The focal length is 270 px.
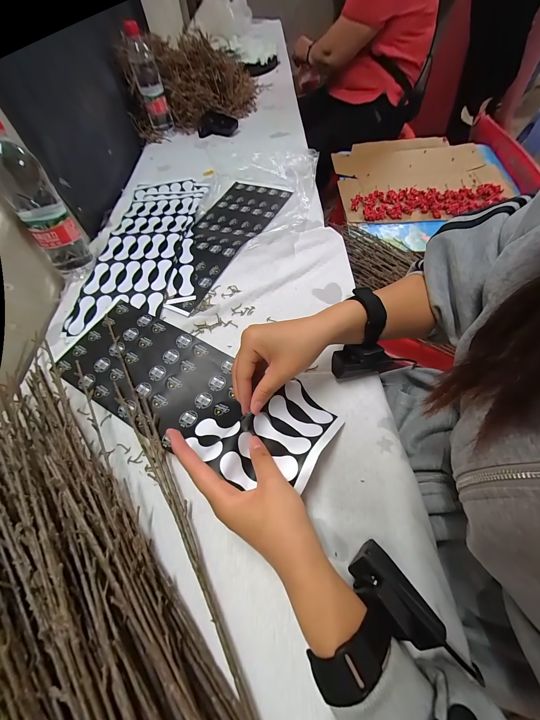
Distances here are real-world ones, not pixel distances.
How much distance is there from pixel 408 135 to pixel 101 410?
65.88 inches

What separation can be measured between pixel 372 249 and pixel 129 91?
31.72 inches

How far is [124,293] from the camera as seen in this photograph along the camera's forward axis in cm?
44.4

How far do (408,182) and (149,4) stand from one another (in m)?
2.01

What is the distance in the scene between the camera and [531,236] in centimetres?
19.7

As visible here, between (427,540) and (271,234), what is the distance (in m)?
0.49

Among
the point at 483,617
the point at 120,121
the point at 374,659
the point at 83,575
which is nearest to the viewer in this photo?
the point at 374,659

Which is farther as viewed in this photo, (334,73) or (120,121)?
(334,73)

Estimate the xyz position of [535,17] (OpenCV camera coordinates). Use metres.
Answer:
(1.229, -1.588, 1.242)

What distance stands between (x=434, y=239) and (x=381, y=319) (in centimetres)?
11.1

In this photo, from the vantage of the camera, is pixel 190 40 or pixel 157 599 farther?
pixel 190 40

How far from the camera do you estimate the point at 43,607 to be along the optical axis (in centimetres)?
19.7

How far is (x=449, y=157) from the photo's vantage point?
3.306 feet

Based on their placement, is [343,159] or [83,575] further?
[343,159]

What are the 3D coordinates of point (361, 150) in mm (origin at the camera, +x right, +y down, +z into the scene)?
(365, -834, 1069)

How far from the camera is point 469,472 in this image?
20.6cm

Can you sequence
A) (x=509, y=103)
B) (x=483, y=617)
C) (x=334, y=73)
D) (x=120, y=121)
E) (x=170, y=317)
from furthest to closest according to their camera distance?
1. (x=509, y=103)
2. (x=334, y=73)
3. (x=120, y=121)
4. (x=170, y=317)
5. (x=483, y=617)

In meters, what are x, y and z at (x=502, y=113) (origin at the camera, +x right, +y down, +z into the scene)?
(1.500, -1.587, 1.730)

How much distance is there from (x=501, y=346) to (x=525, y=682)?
0.33 m

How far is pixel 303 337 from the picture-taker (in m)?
0.27

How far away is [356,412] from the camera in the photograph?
0.33 metres

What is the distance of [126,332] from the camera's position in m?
0.40

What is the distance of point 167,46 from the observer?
79.1 centimetres
